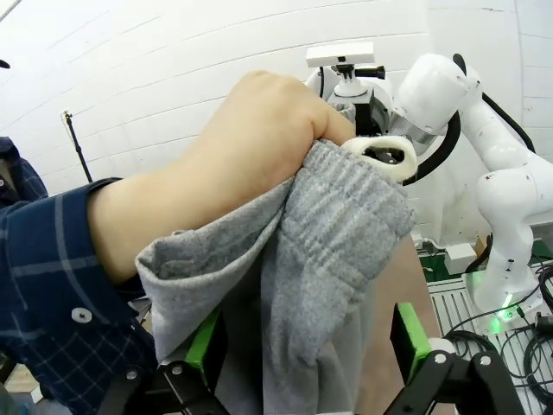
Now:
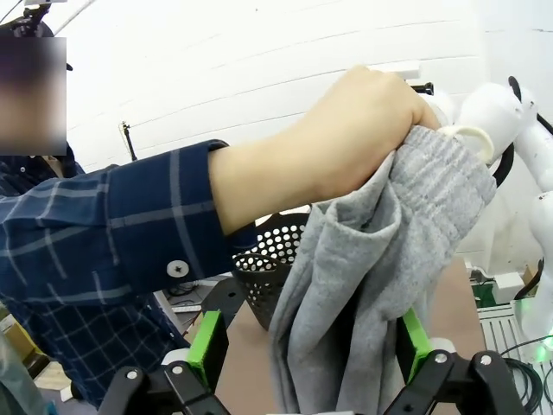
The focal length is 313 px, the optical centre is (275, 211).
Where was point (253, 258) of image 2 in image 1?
hidden
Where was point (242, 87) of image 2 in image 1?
[183, 69]
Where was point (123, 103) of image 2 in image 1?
[65, 92]
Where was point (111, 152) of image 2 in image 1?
[55, 143]
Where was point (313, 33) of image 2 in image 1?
[255, 12]
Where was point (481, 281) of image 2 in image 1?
[433, 252]
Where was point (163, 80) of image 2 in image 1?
[104, 66]
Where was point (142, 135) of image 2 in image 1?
[84, 123]
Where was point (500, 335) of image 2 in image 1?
[453, 309]
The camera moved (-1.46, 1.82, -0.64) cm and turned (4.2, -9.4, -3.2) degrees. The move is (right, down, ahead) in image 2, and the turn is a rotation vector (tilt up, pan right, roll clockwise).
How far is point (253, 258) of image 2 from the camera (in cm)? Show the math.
Match in image 1: hidden, so can't triangulate
Estimated depth: about 73.6 cm
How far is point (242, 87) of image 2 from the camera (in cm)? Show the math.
Match in image 1: (183, 69)
Lens distortion: too large to triangulate
Estimated depth: about 172.0 cm
